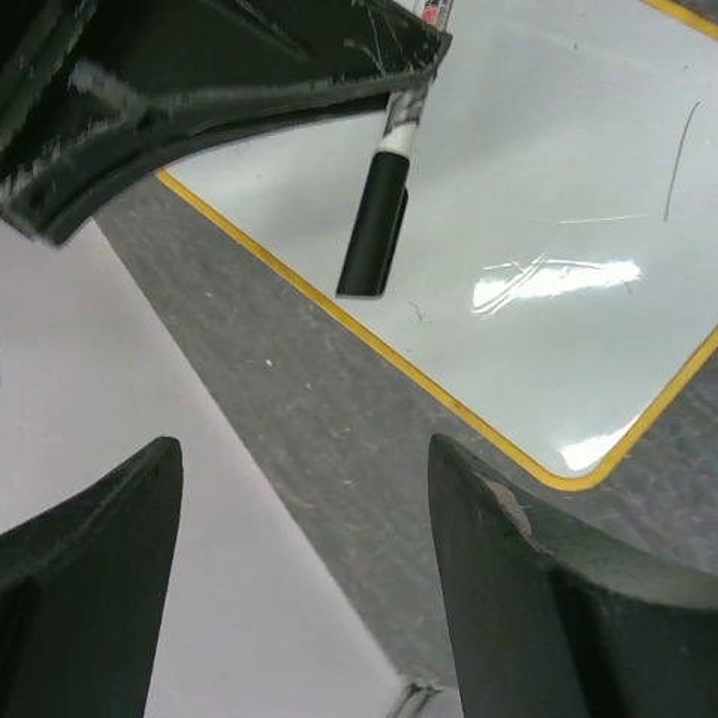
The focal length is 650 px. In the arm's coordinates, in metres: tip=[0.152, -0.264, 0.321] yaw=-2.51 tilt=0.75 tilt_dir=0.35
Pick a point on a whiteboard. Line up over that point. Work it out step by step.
Whiteboard: at (637, 160)
Spot straight below the gripper: (664, 140)
Gap right in the image ≈ -0.006 m
Gap up in the image ≈ -0.008 m
Image right, in the arm's axes = (cos(yaw), sin(yaw)) = (cos(-2.51), sin(-2.51)) = (-0.807, -0.590)
Image up, in the arm's axes = (-sin(yaw), cos(yaw)) = (0.590, -0.807)
Move = gap right × image right + gap up × image up = -0.006 × (-0.807, -0.590) + (-0.008) × (0.590, -0.807) = (0.000, 0.010) m
Goal = tip + move = (0.152, -0.264) + (0.000, 0.010) = (0.152, -0.254) m
Length of the move = √(0.000² + 0.010²) = 0.010 m
Lined up to begin with (within 0.02 m)? 0.010 < 0.02, so yes
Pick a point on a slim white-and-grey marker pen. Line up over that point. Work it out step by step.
Slim white-and-grey marker pen: at (382, 208)
Spot straight below the gripper: (664, 140)
Gap right in the image ≈ -0.021 m
Gap up in the image ≈ 0.030 m (as if seen from straight overhead; perspective puts the point's pixel below the landing spot)
Image right, in the arm's axes = (cos(yaw), sin(yaw)) = (cos(-2.51), sin(-2.51)) = (-0.807, -0.590)
Image up, in the arm's axes = (-sin(yaw), cos(yaw)) = (0.590, -0.807)
Move = gap right × image right + gap up × image up = -0.021 × (-0.807, -0.590) + 0.030 × (0.590, -0.807) = (0.035, -0.012) m
Goal = tip + move = (0.152, -0.264) + (0.035, -0.012) = (0.187, -0.276) m
Length of the move = √(0.035² + (-0.012)²) = 0.037 m
Lined up to begin with (within 0.02 m)? 0.037 ≥ 0.02, so no
